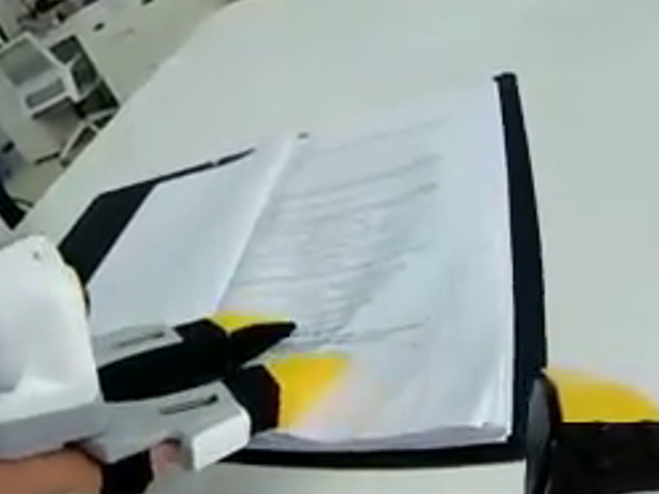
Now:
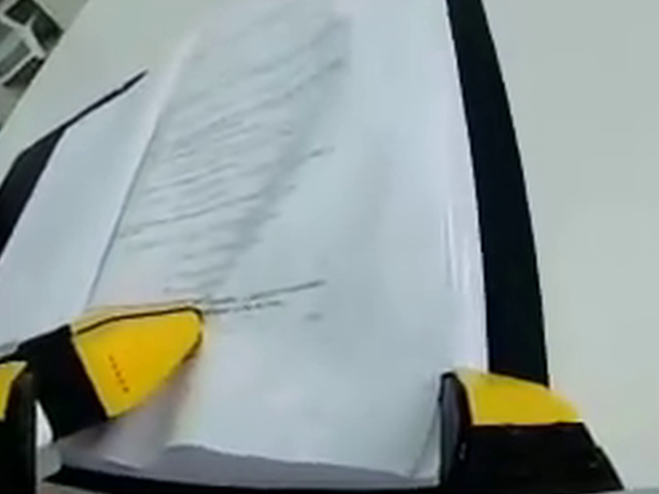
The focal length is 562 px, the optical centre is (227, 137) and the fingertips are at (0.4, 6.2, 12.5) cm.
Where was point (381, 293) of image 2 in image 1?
[458, 336]
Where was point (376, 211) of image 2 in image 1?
[453, 290]
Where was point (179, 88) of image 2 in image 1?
[287, 180]
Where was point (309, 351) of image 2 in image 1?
[409, 366]
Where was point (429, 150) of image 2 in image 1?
[490, 257]
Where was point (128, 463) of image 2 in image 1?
[265, 436]
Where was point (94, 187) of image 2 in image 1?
[200, 244]
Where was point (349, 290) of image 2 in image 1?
[438, 331]
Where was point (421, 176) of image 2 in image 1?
[484, 272]
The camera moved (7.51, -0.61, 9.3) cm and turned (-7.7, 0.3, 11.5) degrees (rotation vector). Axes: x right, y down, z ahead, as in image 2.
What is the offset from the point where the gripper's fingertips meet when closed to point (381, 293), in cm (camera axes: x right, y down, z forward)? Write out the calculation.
Same point in image 1: (458, 336)
Lens distortion: too large to triangulate
Estimated depth ≈ 14.9 cm
Right of the camera ≈ 4.3 cm
Down from the camera ≈ 4.4 cm
From the fingertips = (right, down, depth) - fingertips = (4.3, 4.4, 14.9) - (0.4, 6.2, 12.5) = (3.9, -1.8, 2.4) cm
Between the fingers? no
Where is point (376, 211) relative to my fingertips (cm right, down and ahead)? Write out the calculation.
Same point in image 1: (453, 290)
Lens distortion: too large to triangulate
Estimated depth ≈ 17.3 cm
Right of the camera = (x - centre x) × depth / focal length = (376 - 227) × 17.3 / 562 = 4.6 cm
Down from the camera = (y - centre y) × depth / focal length = (211 - 137) × 17.3 / 562 = 2.3 cm
From the fingertips = (right, down, depth) - fingertips = (4.6, 2.3, 17.3) - (0.4, 6.2, 12.5) = (4.2, -3.9, 4.8) cm
Between the fingers? no
